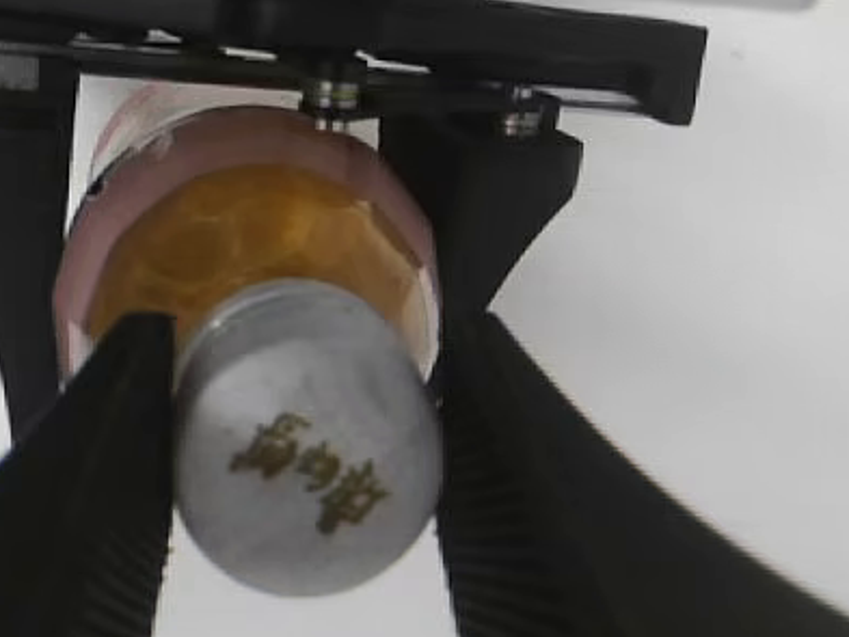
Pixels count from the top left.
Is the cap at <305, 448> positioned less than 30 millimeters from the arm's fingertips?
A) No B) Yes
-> B) Yes
